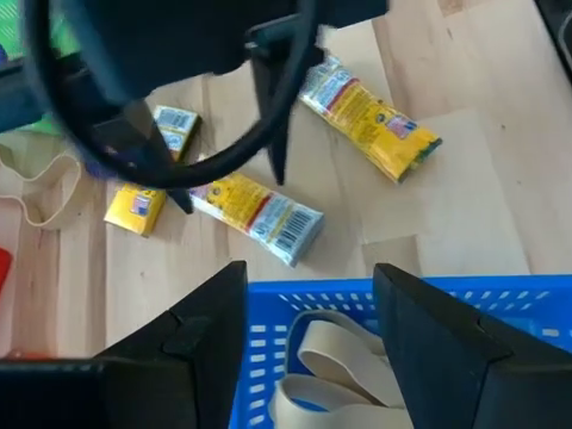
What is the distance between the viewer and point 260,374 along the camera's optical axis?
0.611 ft

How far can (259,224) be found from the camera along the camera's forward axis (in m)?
0.232

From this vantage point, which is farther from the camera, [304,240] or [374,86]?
[374,86]

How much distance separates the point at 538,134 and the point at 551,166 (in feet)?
0.066

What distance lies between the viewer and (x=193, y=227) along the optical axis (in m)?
0.266

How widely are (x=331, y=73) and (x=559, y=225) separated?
15.4cm

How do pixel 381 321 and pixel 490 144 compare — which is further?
pixel 490 144

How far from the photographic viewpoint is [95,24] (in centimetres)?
9.7

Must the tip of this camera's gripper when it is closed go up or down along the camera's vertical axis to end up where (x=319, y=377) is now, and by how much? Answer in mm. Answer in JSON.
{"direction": "down", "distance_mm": 60}

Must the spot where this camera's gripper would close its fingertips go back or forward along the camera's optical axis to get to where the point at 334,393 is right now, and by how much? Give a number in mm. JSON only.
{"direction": "forward", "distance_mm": 75}

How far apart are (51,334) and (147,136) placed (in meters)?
0.184

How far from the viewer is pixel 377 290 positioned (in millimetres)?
103

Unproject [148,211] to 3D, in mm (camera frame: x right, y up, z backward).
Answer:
(-95, 2, -262)

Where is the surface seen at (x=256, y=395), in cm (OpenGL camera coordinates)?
(-1.4, -8.6, -18.2)

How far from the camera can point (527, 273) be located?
20.3cm

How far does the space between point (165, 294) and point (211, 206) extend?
0.228 feet

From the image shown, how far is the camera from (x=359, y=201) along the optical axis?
9.38 inches

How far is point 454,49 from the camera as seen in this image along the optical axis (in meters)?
0.248

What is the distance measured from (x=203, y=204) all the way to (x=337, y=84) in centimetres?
11.4

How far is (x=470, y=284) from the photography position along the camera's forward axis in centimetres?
15.6

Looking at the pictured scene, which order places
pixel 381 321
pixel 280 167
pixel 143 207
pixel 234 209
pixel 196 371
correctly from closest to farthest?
1. pixel 196 371
2. pixel 381 321
3. pixel 280 167
4. pixel 234 209
5. pixel 143 207

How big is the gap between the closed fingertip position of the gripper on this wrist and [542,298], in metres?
0.116

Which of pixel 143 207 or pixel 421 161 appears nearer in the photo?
pixel 421 161

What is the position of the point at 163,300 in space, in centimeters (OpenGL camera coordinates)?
(-8.3, -5.8, -25.7)

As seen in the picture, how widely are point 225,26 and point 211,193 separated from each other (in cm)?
14.6

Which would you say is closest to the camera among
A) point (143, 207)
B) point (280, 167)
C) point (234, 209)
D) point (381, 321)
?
point (381, 321)

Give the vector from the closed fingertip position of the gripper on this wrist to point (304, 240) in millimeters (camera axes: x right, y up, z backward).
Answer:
(4, 5, -115)
